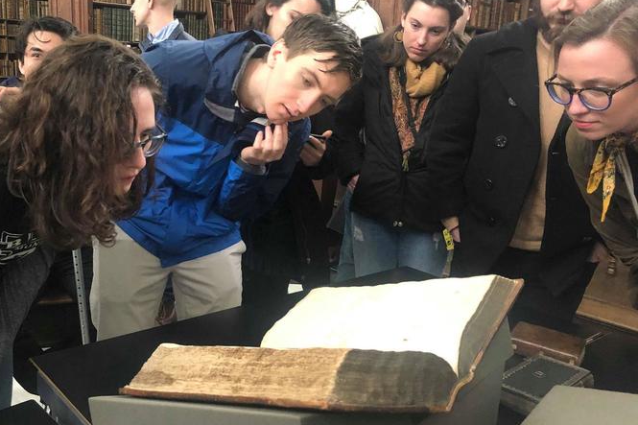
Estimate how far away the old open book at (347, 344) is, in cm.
51.9
